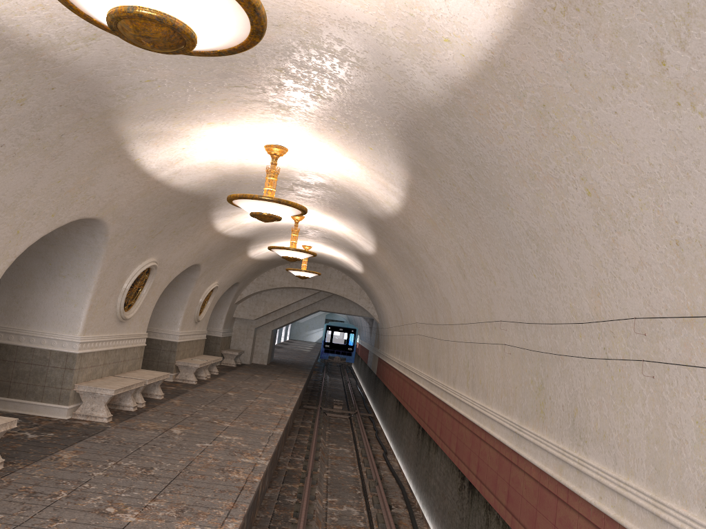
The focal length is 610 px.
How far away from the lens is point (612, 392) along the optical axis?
3.85 m

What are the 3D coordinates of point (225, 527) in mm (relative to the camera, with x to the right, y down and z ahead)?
(-1135, 2340, 5425)

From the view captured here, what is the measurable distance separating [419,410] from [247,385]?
247 inches

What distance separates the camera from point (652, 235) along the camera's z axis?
3039mm

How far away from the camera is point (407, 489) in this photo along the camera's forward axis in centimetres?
1175

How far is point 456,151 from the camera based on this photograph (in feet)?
16.1

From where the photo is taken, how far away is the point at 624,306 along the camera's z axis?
11.6 ft

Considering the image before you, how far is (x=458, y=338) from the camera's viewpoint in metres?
8.47

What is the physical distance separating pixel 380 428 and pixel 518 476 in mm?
13357

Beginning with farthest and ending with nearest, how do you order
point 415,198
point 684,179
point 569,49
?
point 415,198
point 569,49
point 684,179

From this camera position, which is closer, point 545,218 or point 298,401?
point 545,218

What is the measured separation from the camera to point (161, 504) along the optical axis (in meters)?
5.82

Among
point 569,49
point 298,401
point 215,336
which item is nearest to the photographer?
point 569,49

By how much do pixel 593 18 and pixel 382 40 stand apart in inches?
70.3

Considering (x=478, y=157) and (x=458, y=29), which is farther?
(x=478, y=157)

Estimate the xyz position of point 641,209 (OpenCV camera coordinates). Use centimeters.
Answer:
(144, -27, 305)

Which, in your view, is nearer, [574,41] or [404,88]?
[574,41]

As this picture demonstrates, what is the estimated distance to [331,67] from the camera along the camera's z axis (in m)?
4.89

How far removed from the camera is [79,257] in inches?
352

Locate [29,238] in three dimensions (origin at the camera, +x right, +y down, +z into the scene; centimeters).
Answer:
(-358, -29, 677)

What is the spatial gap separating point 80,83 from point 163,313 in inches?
421

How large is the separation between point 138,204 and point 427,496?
21.5 ft

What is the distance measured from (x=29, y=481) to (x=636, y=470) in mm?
5475
